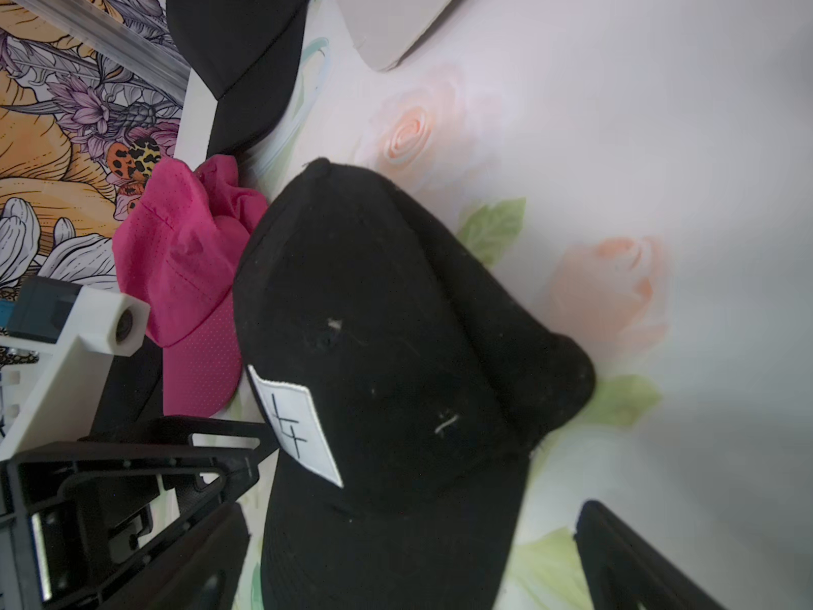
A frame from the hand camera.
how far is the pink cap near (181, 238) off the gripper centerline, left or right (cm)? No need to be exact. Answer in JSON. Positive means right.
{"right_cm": -19}

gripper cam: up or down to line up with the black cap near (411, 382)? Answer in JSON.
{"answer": "up"}

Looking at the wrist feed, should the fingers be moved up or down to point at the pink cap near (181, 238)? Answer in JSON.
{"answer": "up"}

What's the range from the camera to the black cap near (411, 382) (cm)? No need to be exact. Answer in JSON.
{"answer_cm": 13}

